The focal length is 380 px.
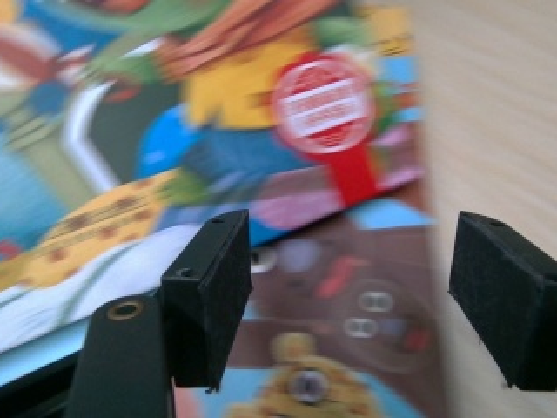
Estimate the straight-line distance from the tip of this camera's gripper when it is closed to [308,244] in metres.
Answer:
0.017

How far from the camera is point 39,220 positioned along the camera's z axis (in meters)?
0.115

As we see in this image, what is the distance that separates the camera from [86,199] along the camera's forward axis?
10.7 centimetres

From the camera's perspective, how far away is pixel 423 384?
0.100m

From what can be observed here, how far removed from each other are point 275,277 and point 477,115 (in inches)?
5.75

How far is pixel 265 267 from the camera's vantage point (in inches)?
4.76

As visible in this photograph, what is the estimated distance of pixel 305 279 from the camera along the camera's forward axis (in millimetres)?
118

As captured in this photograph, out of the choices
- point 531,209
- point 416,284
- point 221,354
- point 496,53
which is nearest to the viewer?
point 221,354

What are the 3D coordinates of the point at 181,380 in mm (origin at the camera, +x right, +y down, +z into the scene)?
(-17, 30, 69)

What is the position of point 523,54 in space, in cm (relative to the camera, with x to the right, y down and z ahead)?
(14.7, -9.3, 21.3)

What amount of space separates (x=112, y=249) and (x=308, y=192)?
0.063 metres

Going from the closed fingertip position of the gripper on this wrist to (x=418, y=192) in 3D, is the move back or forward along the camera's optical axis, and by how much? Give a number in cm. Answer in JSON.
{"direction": "forward", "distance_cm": 2.3}

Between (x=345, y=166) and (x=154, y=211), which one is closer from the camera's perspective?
(x=154, y=211)

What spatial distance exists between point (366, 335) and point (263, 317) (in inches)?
1.20

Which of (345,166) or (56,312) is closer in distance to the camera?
(56,312)

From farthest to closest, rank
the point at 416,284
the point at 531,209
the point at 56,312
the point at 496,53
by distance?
the point at 496,53
the point at 531,209
the point at 416,284
the point at 56,312

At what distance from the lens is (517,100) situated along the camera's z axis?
0.194 m

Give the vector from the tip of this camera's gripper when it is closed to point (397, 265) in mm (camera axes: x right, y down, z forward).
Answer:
(19, 12, 8)

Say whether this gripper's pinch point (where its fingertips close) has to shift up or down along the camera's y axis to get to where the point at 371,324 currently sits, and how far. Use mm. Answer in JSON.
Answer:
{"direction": "down", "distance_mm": 28}

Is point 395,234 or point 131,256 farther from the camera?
point 395,234

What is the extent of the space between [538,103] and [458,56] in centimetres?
5.3

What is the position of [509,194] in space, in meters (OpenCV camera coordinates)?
(0.106, -0.007, 0.164)

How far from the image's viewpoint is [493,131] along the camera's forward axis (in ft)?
0.603

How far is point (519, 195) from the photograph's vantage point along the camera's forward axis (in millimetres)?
163

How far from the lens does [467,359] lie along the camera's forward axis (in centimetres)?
13.0

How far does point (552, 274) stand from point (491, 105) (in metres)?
0.163
